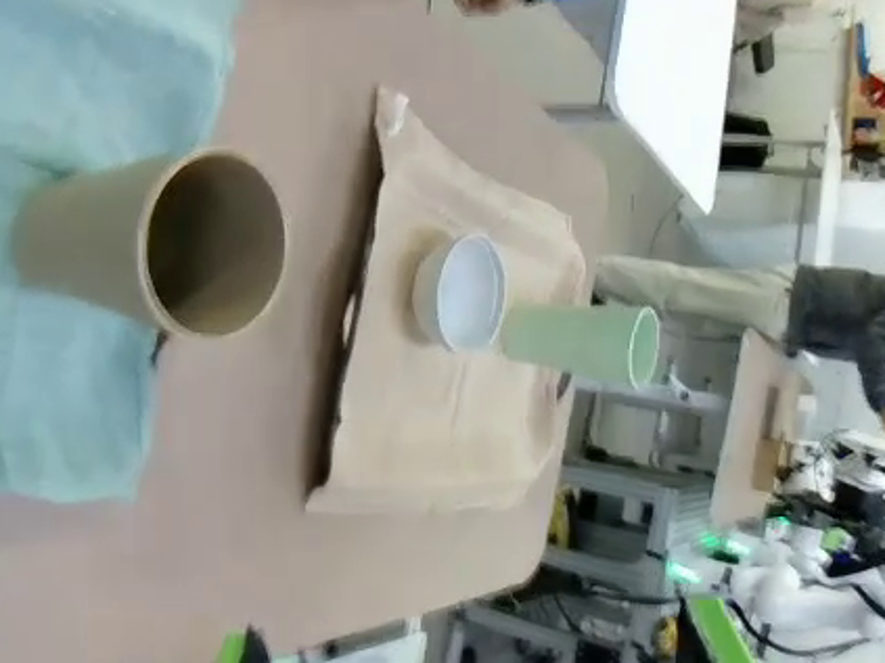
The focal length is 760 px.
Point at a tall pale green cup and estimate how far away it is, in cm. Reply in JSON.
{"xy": [601, 344], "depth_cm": 76.5}
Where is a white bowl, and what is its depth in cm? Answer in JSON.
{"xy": [461, 277], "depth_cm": 70.2}
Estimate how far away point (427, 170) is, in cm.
65.3
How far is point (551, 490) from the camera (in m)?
1.037
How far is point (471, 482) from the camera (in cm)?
80.9
